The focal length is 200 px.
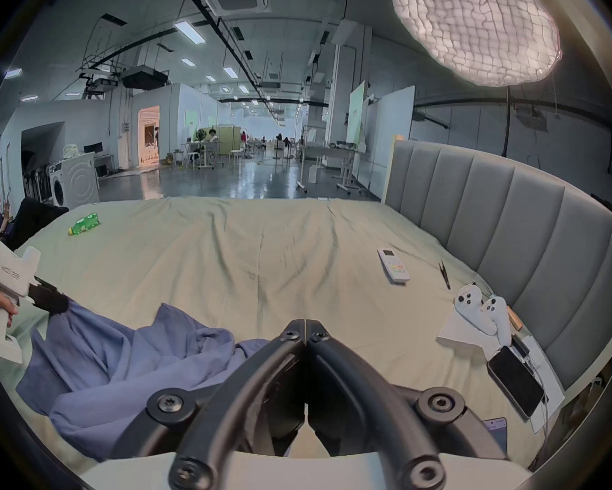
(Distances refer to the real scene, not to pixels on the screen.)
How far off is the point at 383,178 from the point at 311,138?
438.5cm

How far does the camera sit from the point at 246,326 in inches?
11.31

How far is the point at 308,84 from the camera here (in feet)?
18.21

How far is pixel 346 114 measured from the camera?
4688mm

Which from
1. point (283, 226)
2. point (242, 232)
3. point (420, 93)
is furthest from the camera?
point (420, 93)

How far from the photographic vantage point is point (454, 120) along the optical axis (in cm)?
549.8

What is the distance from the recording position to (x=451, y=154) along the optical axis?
50.4 centimetres

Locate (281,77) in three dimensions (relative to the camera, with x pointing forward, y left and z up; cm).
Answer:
(549.7, 90.1, 616.6)

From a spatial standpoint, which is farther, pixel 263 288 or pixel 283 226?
pixel 283 226

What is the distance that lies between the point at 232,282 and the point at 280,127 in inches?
280.80

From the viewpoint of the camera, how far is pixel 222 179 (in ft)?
11.62

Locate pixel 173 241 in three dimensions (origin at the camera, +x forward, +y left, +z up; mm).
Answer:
(473, 374, 7)

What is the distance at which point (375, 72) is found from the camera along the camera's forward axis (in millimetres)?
4772

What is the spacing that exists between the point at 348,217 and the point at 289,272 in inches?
16.72

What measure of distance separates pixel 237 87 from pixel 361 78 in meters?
4.40

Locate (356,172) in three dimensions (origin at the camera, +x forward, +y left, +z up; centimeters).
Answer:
(405.4, -111.3, 158.2)

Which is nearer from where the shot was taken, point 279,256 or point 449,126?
point 279,256

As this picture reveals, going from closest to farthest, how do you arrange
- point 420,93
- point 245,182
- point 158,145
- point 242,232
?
point 242,232 → point 245,182 → point 158,145 → point 420,93

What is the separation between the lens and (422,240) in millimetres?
609

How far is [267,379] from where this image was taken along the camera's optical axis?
6.1cm

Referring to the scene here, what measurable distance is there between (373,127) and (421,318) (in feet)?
12.12

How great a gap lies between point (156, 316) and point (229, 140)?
22.202ft

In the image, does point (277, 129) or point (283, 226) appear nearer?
point (283, 226)
